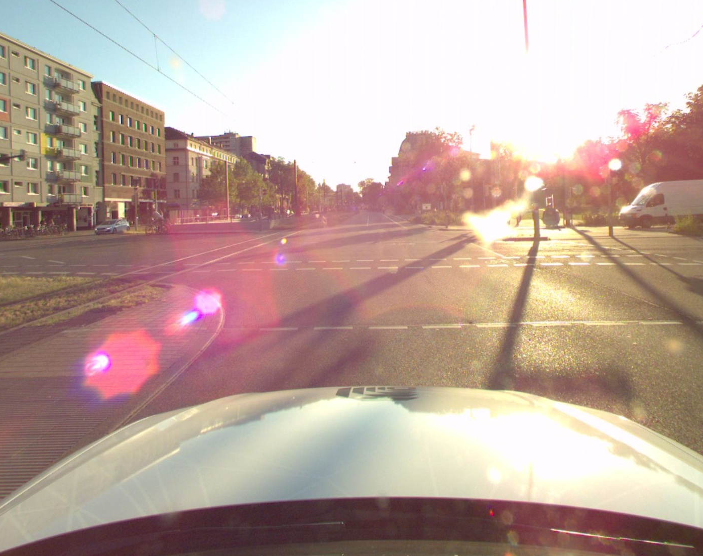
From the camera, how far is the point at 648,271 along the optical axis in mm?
10836

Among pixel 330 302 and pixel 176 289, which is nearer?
pixel 330 302

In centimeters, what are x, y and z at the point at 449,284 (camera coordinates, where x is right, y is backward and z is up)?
(191, -960, -10)

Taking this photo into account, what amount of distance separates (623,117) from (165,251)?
79.3 meters

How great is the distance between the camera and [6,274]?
44.4ft

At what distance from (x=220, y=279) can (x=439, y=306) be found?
5.60 m

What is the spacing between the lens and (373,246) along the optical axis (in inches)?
765

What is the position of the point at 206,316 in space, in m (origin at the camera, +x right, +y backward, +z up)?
(-2.05, -7.22, -0.50)

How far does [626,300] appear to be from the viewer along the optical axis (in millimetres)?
7680

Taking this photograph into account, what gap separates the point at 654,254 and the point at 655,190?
17336mm

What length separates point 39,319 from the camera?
7.81 metres

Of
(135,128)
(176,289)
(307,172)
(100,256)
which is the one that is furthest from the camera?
(135,128)

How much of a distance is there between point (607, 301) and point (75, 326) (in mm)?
7702

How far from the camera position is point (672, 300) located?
296 inches

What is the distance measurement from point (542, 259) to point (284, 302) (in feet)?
26.4

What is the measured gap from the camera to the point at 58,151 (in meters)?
59.1

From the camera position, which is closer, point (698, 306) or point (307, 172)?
point (698, 306)

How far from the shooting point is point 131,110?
76.3m

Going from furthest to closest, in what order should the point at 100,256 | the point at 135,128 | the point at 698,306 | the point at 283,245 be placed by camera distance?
1. the point at 135,128
2. the point at 283,245
3. the point at 100,256
4. the point at 698,306

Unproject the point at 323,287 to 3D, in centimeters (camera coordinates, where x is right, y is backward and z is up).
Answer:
(-52, -960, -15)

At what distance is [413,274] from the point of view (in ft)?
36.8

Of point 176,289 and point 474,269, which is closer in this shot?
point 176,289

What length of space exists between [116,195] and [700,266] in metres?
75.7
